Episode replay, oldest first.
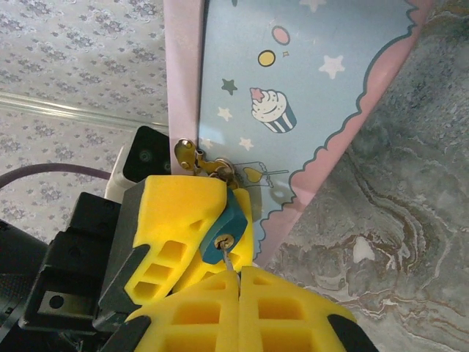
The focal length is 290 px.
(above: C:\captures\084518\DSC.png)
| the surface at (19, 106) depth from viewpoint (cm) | 75 |
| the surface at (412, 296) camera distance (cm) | 15 |
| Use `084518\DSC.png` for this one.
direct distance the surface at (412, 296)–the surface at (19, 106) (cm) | 93 |
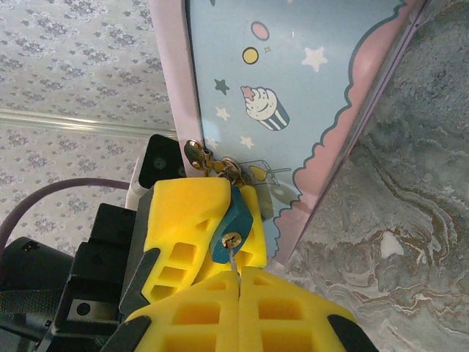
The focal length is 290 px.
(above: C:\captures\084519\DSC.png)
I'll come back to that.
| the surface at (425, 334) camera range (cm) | 16 |
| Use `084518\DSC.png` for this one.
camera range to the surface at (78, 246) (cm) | 14 |
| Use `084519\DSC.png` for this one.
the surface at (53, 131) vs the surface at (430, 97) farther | surface at (53, 131) |
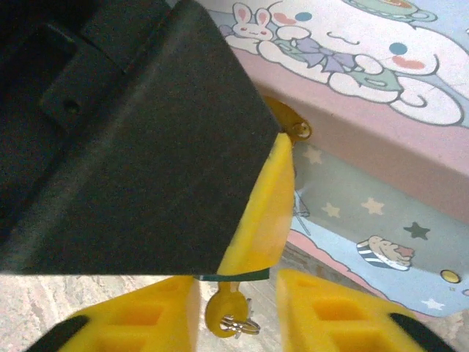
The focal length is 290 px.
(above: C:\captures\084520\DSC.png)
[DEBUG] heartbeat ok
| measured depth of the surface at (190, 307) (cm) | 8 |
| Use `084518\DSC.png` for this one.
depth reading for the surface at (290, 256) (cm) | 30 |
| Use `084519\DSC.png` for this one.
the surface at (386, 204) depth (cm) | 20 |
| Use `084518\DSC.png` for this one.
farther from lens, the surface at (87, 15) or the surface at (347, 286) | surface at (87, 15) |
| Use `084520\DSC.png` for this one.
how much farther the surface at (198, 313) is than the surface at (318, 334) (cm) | 4 |
